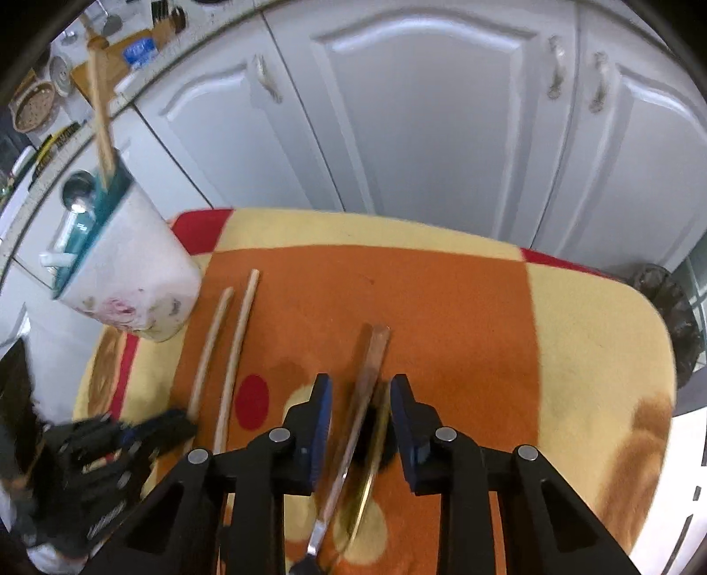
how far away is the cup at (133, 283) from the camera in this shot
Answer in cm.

14.5

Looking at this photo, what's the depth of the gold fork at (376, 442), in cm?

12.9

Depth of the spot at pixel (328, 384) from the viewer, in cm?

11.2

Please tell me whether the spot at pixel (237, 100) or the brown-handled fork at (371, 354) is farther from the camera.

spot at pixel (237, 100)

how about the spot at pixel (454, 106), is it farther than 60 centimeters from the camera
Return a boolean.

false

